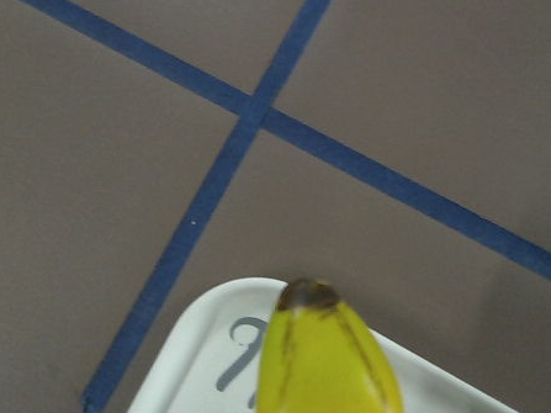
Prompt: Depth estimate for the surface at column 49, row 379, please. I need it in centimetres. Number only.
Response: 22.9

Prompt: I'm wondering how far the surface at column 49, row 379 is from the surface at column 382, row 53. I need it in centimetres. Number only.
Response: 18.6

Prompt: The surface at column 550, row 369 closer than 10 cm to the lens? Return a boolean.
Response: False

